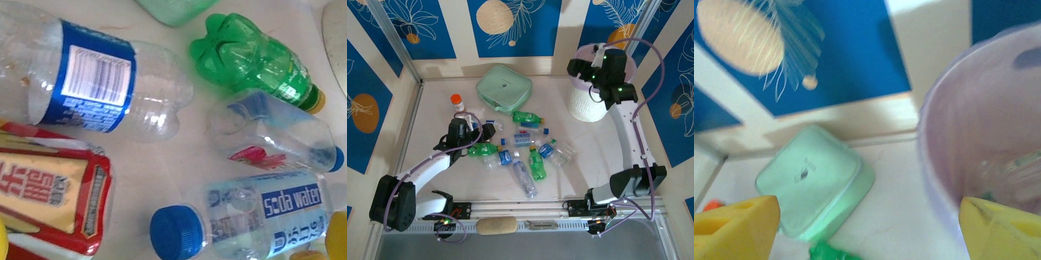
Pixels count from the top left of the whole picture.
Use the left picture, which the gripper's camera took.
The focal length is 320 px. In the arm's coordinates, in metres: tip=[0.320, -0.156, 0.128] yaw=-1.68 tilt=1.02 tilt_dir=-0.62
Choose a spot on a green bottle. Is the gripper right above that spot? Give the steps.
Green bottle: at (257, 65)
Spot straight below the gripper: (84, 233)
Offset right in the image ≈ 0.142 m
Offset up in the image ≈ 0.129 m
Image right, in the arm's axes = (cos(yaw), sin(yaw)) = (cos(-1.68), sin(-1.68)) = (-0.109, -0.994)
Image up, in the arm's axes = (-sin(yaw), cos(yaw)) = (0.994, -0.109)
Move = offset right × image right + offset up × image up = 0.142 × (-0.109, -0.994) + 0.129 × (0.994, -0.109) = (0.113, -0.155) m
Target = tip + move = (0.320, -0.156) + (0.113, -0.155) = (0.433, -0.311) m
Length of the move = √(0.113² + (-0.155)²) = 0.192 m
Lined up (within 0.02 m)? 0.192 ≥ 0.02, so no
